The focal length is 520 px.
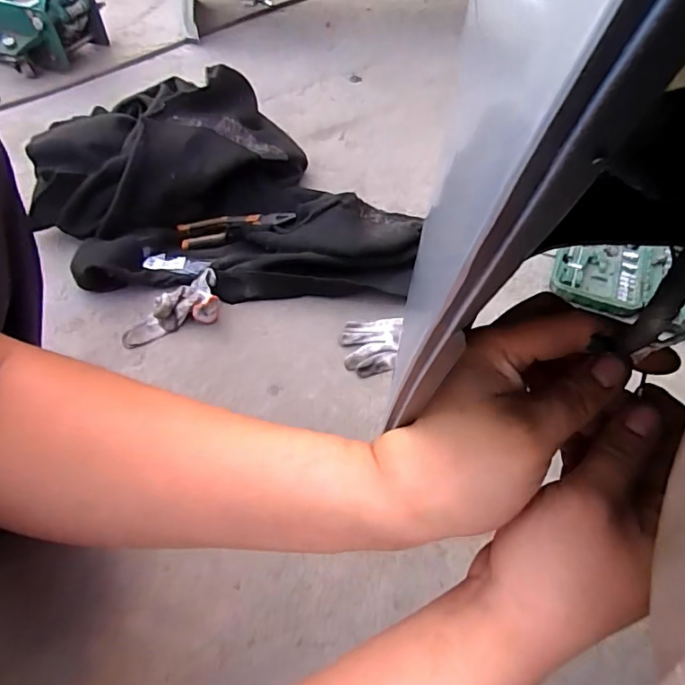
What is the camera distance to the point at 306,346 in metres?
0.821

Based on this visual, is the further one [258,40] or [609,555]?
[258,40]

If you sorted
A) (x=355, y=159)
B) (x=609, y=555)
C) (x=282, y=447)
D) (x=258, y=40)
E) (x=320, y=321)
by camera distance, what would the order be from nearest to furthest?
(x=609, y=555)
(x=282, y=447)
(x=320, y=321)
(x=355, y=159)
(x=258, y=40)

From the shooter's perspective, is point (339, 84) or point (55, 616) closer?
point (55, 616)

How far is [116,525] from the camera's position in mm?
289

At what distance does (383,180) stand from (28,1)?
3.253 feet

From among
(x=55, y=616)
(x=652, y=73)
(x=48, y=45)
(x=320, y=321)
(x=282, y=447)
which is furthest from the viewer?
(x=48, y=45)

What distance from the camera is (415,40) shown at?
1558 millimetres

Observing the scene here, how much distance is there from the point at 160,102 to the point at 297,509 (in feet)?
3.055

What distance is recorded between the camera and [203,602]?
0.598 meters

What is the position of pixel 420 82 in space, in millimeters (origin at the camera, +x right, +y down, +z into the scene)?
(205, -683, 1368)

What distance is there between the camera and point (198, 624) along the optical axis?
584 mm

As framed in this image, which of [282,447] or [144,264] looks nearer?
[282,447]

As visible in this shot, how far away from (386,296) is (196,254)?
1.114ft

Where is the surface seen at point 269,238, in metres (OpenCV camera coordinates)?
(-0.125, -0.179, 0.915)

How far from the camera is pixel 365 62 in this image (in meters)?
1.497

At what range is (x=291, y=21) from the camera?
5.456 ft

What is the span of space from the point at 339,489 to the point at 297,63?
5.021 feet

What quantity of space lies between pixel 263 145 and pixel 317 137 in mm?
280

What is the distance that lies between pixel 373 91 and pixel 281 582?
122.4cm

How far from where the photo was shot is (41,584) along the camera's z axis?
2.028 feet

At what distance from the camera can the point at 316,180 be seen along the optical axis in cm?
113.4

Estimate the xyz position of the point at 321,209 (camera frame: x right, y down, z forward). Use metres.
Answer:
(-0.036, -0.239, 0.943)
